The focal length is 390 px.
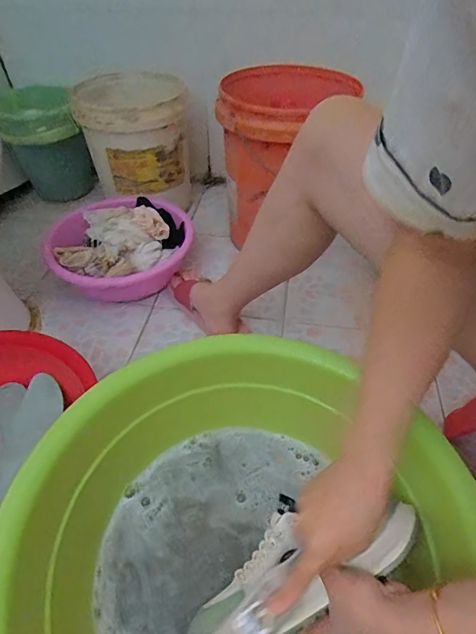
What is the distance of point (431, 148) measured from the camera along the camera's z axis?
0.860 feet

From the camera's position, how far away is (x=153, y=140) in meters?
0.942

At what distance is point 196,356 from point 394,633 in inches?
14.01

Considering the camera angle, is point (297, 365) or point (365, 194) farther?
point (297, 365)

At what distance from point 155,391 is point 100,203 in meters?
0.649

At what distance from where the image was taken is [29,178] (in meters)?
1.096

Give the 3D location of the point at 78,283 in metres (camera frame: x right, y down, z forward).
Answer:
(-0.328, -0.069, 0.807)

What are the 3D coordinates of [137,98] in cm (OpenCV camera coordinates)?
(-22.5, -49.0, 87.8)

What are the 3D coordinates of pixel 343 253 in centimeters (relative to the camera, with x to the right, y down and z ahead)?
(25.7, -15.5, 95.4)

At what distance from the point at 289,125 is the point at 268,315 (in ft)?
1.286

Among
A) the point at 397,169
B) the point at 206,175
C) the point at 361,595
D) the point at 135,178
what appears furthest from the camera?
the point at 206,175

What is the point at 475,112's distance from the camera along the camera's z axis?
0.221 m

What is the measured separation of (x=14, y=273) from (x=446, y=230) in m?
0.943

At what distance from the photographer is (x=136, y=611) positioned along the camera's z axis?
1.507 ft

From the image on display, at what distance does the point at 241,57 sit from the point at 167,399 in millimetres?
1090

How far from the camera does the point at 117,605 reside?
46.0 cm

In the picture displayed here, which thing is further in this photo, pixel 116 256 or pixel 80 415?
pixel 116 256

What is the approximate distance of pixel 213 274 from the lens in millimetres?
962

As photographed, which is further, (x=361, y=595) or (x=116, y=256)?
(x=116, y=256)

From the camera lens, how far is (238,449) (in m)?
0.605

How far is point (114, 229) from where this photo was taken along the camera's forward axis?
905 mm

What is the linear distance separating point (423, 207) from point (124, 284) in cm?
65.3

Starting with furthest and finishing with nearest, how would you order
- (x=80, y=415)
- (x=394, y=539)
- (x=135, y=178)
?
(x=135, y=178) → (x=80, y=415) → (x=394, y=539)
